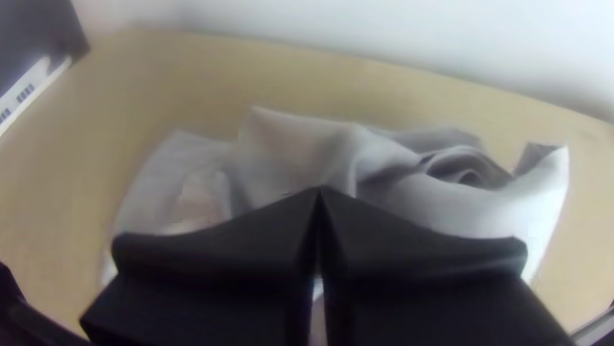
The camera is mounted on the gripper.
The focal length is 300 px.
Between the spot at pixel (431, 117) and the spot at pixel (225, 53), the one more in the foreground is the spot at pixel (431, 117).
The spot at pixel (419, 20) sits 0.372m from the camera.
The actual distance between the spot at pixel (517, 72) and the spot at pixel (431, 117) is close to 0.234m.
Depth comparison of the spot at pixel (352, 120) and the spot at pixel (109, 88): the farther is the spot at pixel (109, 88).
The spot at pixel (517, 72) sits 0.349m from the camera.
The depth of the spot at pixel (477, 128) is 0.249m.
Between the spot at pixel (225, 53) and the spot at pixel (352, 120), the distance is 0.235m.
